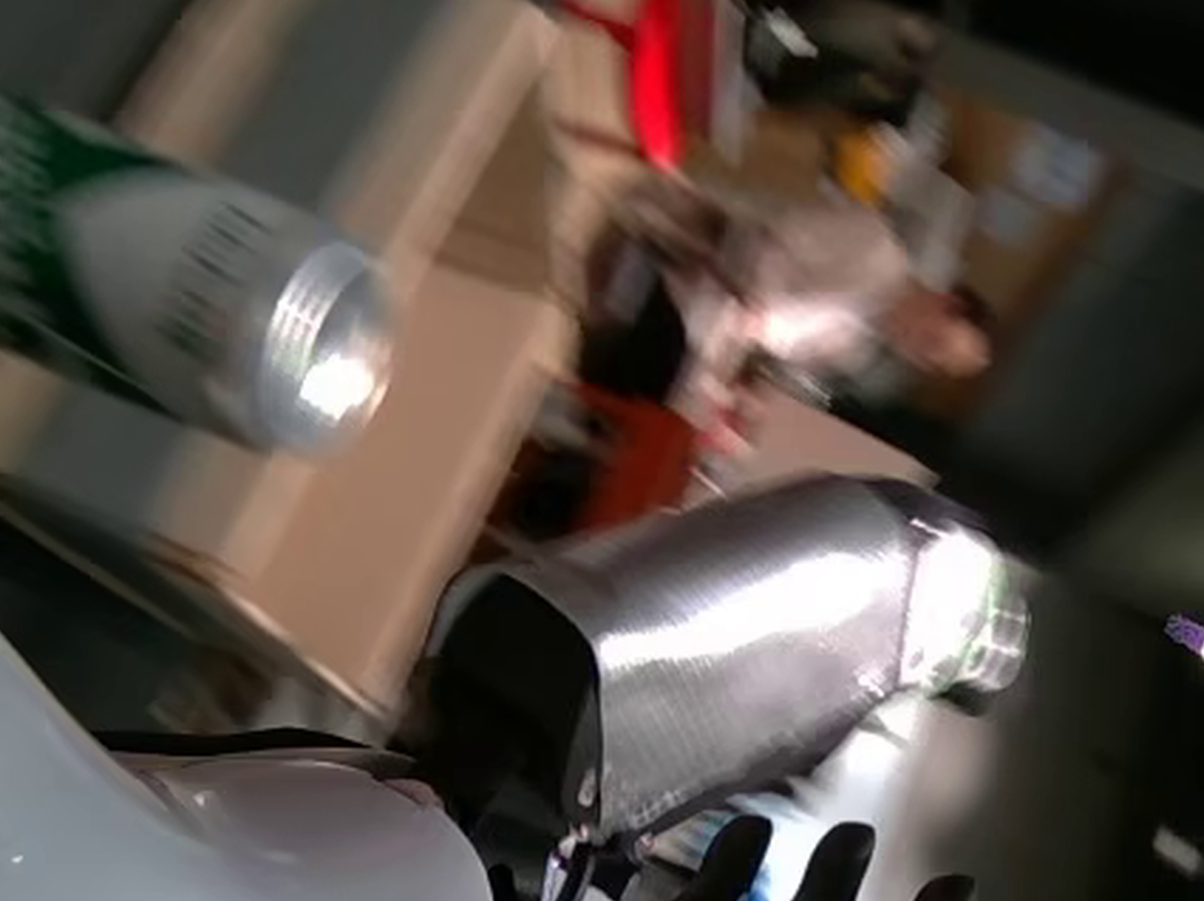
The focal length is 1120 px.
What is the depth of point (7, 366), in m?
0.312
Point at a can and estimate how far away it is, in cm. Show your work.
Location: (4, 219)
Edges: (42, 362), (127, 142)
Apparent size = √((127 - 42)² + (362 - 142)²) = 236 px
Real size ≈ 4.6 cm
Depth = focal length × real size / apparent size = 1120 × 4.6 / 236 = 21.8 cm
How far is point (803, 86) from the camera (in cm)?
212.0
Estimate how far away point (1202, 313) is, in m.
3.787
